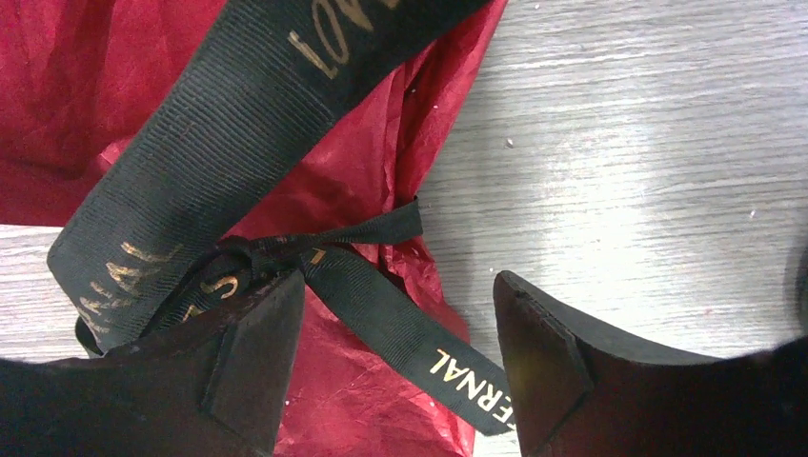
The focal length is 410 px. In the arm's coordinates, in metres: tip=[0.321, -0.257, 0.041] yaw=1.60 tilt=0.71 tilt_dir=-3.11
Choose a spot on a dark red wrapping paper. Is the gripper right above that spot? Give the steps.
Dark red wrapping paper: at (93, 52)
Spot straight below the gripper: (397, 268)
Gap right in the picture ≈ -0.119 m
Gap up in the picture ≈ 0.084 m
Picture right, in the arm's axes = (cos(yaw), sin(yaw)) = (cos(1.60), sin(1.60)) = (-0.029, 1.000)
Picture up, in the arm's axes = (-sin(yaw), cos(yaw)) = (-1.000, -0.029)
Move = gap right · picture right + gap up · picture up = -0.119 · (-0.029, 1.000) + 0.084 · (-1.000, -0.029) = (-0.081, -0.121) m
New position = tip + move = (0.321, -0.257) + (-0.081, -0.121) = (0.240, -0.378) m
Distance to move = √((-0.081)² + (-0.121)²) = 0.146 m
Lined up (within 0.02 m)? 0.146 ≥ 0.02, so no
